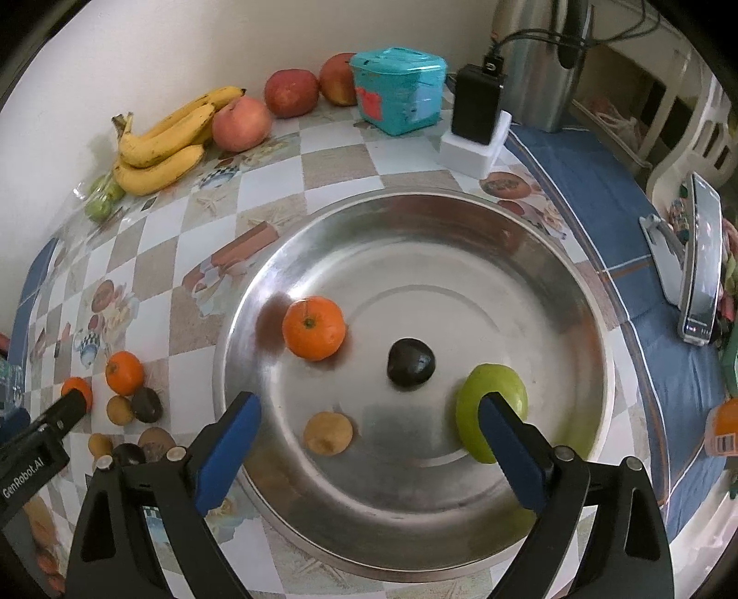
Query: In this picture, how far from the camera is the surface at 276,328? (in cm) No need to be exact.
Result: Around 17 centimeters.
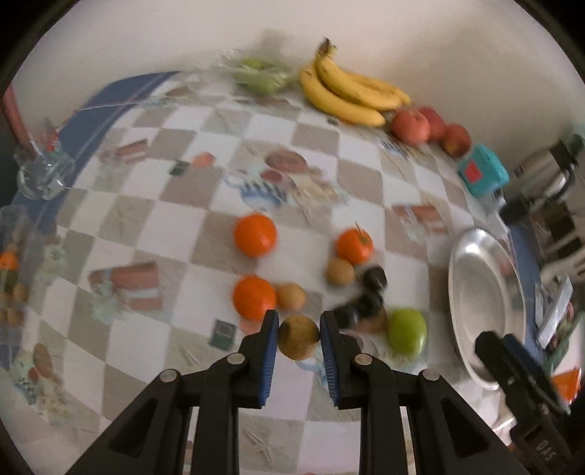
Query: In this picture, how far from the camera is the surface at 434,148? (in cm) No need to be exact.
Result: Around 37 centimeters.
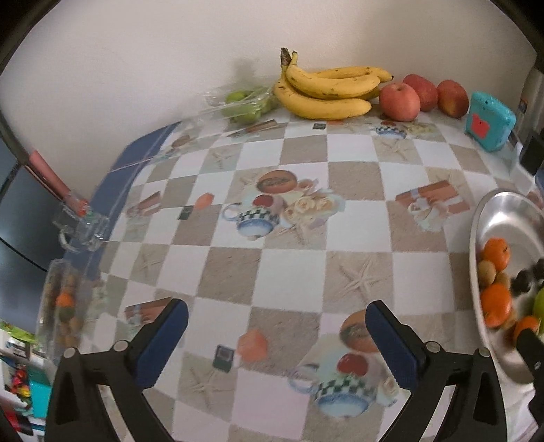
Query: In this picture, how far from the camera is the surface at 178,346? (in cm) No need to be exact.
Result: Around 18 centimeters.
